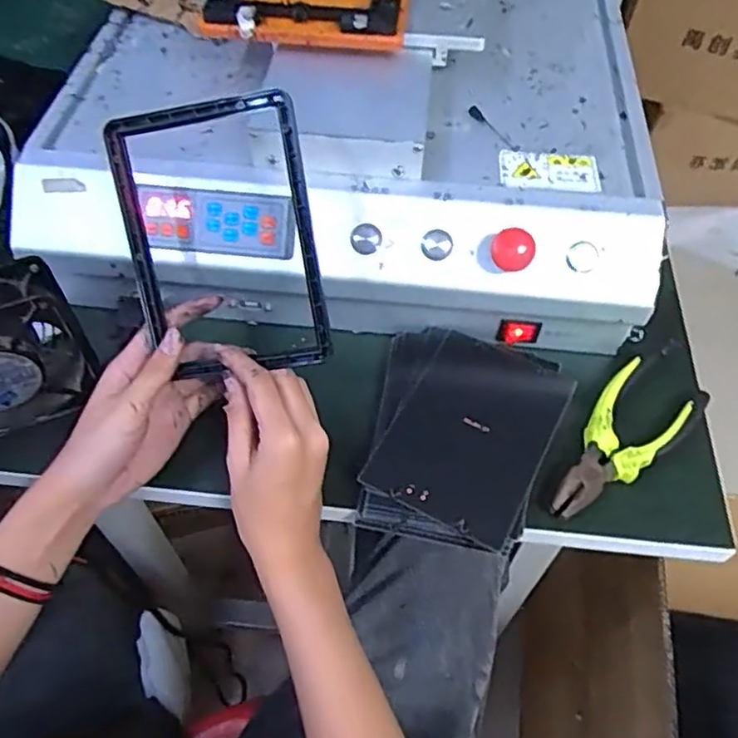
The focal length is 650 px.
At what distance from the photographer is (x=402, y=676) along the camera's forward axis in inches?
19.20

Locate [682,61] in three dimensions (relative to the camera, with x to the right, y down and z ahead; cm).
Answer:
(69.4, -67.9, 144.5)

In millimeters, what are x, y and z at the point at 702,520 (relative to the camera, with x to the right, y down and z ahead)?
(223, 101, 436)

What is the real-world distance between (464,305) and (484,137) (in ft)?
0.422

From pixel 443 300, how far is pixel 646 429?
173 millimetres

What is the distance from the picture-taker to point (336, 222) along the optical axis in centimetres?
45.5

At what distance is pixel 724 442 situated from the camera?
147.8 centimetres

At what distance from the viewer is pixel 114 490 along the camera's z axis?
42.9 cm

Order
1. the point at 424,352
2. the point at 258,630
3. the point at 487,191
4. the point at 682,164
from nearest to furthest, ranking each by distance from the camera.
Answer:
the point at 487,191 → the point at 424,352 → the point at 258,630 → the point at 682,164

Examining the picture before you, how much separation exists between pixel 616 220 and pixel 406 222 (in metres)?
0.143

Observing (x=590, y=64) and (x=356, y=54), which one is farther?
(x=590, y=64)

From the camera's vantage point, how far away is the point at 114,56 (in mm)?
550

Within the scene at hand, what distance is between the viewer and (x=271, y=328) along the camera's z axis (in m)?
0.536

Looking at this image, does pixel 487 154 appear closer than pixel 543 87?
Yes

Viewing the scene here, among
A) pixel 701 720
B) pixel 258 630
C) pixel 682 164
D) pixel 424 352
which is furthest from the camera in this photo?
pixel 682 164

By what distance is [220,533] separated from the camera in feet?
4.060

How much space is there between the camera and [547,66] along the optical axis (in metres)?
0.543

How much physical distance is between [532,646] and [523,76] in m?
0.753

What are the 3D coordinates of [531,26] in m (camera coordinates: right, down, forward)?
(0.144, -0.304, 0.579)

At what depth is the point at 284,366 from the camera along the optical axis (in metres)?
0.419

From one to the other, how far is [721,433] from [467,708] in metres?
1.244

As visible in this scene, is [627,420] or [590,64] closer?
[627,420]

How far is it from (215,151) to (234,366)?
0.567ft
